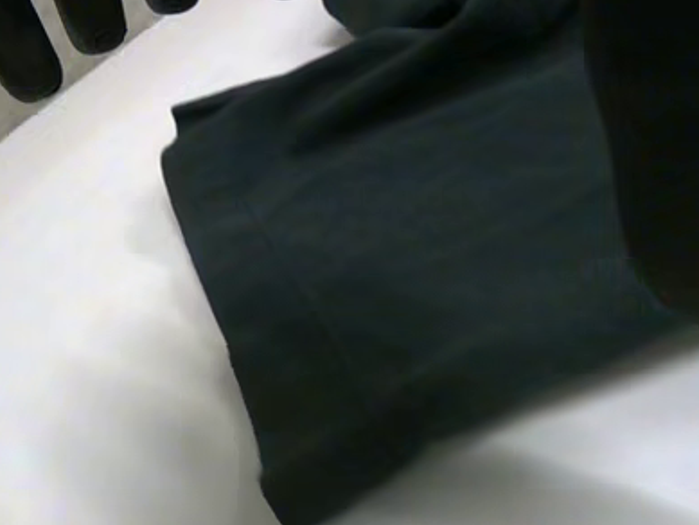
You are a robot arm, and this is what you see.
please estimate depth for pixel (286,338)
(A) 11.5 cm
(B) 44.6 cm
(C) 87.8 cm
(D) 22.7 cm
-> D
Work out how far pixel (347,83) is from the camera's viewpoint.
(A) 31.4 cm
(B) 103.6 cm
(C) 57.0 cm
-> A
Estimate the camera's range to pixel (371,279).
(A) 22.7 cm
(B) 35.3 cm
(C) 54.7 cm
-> A
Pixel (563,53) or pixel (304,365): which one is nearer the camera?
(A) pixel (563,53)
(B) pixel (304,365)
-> B
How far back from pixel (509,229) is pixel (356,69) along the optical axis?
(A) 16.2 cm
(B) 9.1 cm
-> B
